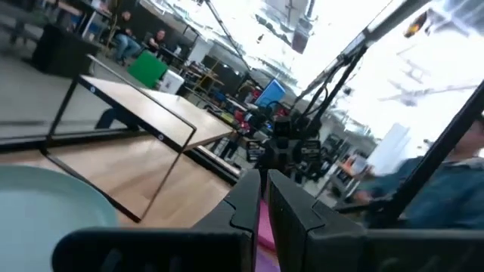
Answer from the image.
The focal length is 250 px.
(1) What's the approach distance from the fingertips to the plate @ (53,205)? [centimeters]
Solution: 17.2
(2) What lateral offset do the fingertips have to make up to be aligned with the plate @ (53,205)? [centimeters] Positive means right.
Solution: -26.1
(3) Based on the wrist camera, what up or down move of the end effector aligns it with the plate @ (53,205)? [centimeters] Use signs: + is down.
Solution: 13.6
